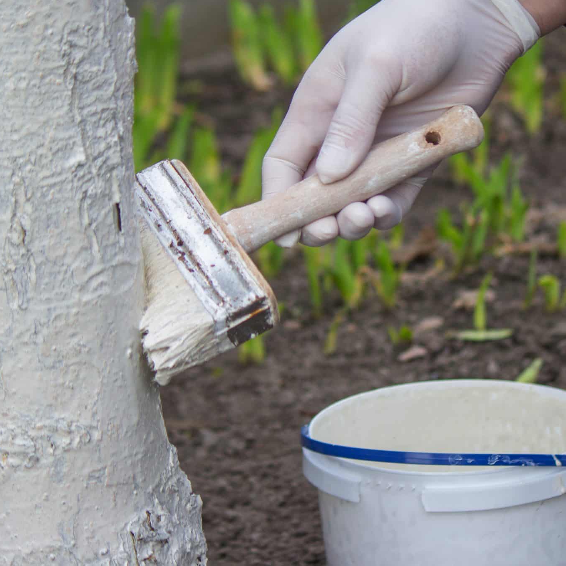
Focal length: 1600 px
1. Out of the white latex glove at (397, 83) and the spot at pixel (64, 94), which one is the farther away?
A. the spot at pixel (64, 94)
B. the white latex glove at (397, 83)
B
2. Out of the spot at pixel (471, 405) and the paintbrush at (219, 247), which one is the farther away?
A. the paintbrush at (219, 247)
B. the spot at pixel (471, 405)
B
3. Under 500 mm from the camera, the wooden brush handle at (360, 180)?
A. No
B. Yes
A
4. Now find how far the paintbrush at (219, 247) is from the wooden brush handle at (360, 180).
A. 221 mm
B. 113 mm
B
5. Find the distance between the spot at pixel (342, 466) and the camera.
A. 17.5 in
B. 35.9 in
B
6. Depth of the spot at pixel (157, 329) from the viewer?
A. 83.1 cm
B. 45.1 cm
A
